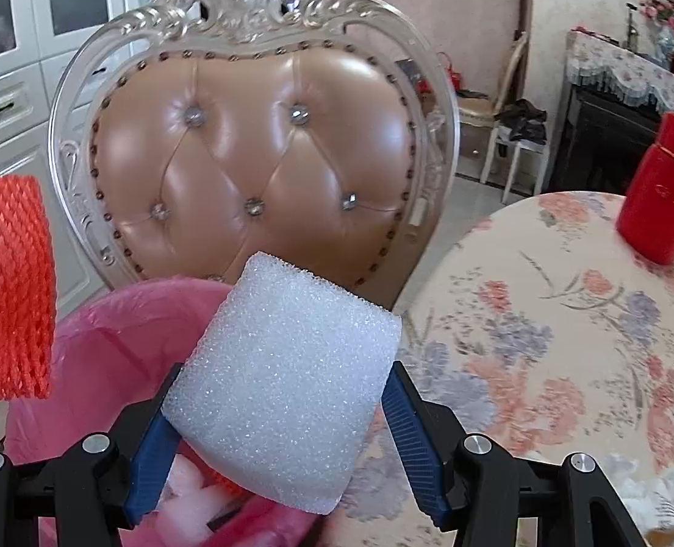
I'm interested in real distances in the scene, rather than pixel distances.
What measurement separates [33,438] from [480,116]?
8.941ft

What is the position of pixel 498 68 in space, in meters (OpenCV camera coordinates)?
(1.645, -1.983, 3.050)

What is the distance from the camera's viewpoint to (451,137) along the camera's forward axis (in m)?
0.46

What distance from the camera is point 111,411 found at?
0.31 m

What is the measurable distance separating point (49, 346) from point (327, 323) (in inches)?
5.82

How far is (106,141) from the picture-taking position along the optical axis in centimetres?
37.9

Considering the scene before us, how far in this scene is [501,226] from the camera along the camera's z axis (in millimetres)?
480

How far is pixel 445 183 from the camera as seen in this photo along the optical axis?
486 millimetres

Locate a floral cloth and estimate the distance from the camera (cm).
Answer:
(591, 351), 31.2 cm

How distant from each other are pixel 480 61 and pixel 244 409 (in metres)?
3.97

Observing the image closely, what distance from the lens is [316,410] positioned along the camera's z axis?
0.09 metres

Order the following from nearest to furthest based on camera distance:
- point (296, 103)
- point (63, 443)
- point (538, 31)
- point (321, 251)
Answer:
point (63, 443)
point (296, 103)
point (321, 251)
point (538, 31)

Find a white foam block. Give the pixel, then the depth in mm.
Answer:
(286, 382), 91 mm

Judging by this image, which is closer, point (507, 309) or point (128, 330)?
point (128, 330)

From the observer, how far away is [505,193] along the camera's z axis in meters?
2.27

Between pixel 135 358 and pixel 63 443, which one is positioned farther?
pixel 135 358

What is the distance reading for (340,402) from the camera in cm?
8.8

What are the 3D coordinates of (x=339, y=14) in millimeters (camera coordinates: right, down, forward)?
(14, -328, 395)

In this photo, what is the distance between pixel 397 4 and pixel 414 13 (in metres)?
0.19

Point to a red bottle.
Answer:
(665, 193)
